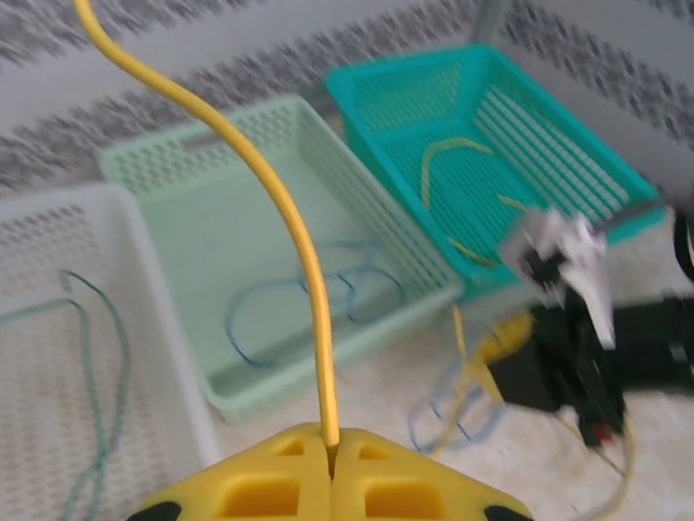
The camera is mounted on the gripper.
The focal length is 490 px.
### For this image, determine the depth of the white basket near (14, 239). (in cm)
45 centimeters

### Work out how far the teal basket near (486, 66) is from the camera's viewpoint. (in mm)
690 millimeters

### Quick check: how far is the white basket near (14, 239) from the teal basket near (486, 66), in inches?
24 inches

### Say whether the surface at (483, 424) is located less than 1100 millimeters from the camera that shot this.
Yes

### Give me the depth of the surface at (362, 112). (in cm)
66 centimeters

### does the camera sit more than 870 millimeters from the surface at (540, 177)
No

